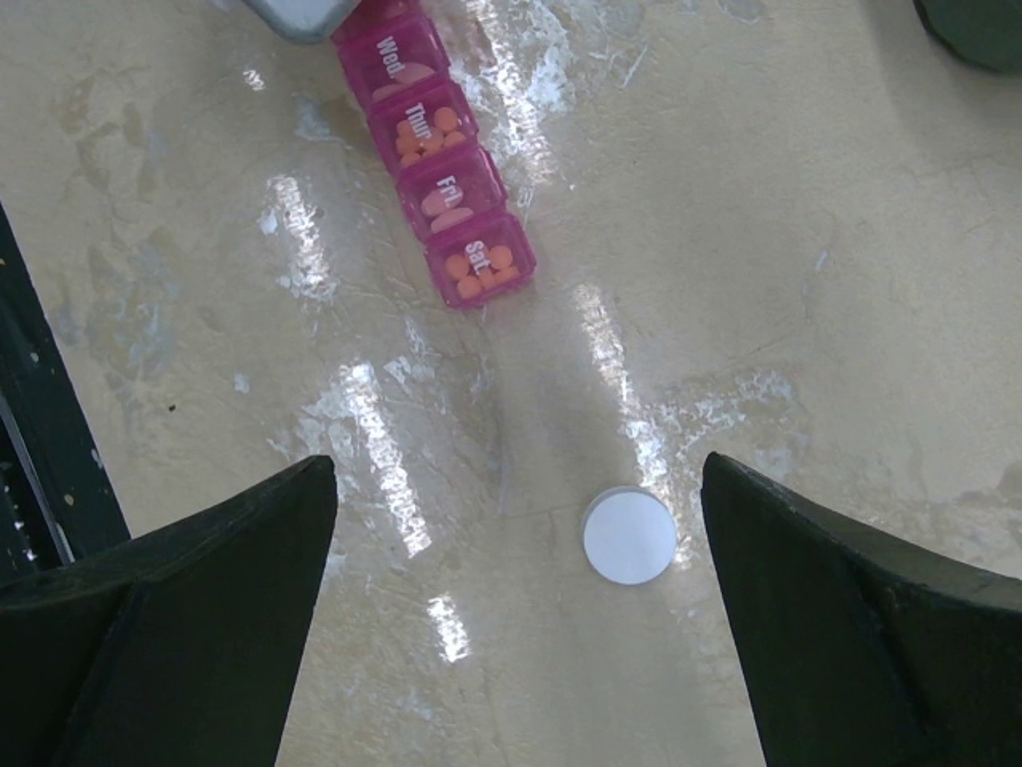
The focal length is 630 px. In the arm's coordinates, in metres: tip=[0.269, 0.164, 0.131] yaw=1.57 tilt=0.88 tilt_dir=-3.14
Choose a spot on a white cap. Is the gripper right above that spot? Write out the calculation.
White cap: pixel (629, 534)
Spot straight below the gripper: (520, 436)
Error right in the image ≈ 0.045 m
Error up in the image ≈ -0.040 m
Image right, in the arm's axes = (cos(yaw), sin(yaw)) = (cos(1.57), sin(1.57)) = (0.001, 1.000)
Image up, in the arm's axes = (-sin(yaw), cos(yaw)) = (-1.000, 0.001)
Move = error right × image right + error up × image up = 0.045 × (0.001, 1.000) + (-0.040) × (-1.000, 0.001) = (0.040, 0.045) m
New position = tip + move = (0.269, 0.164) + (0.040, 0.045) = (0.309, 0.209) m
Length of the move = √(0.040² + 0.045²) = 0.060 m
Lined up (within 0.02 m)? 0.060 ≥ 0.02, so no
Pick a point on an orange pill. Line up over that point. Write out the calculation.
Orange pill: pixel (502, 256)
Spot straight below the gripper: (520, 436)
Error right in the image ≈ -0.008 m
Error up in the image ≈ 0.072 m
Image right, in the arm's axes = (cos(yaw), sin(yaw)) = (cos(1.57), sin(1.57)) = (0.001, 1.000)
Image up, in the arm's axes = (-sin(yaw), cos(yaw)) = (-1.000, 0.001)
Move = error right × image right + error up × image up = -0.008 × (0.001, 1.000) + 0.072 × (-1.000, 0.001) = (-0.072, -0.008) m
New position = tip + move = (0.269, 0.164) + (-0.072, -0.008) = (0.197, 0.156) m
Length of the move = √((-0.072)² + (-0.008)²) = 0.072 m
Lined up before moving (within 0.02 m)? 0.072 ≥ 0.02, so no
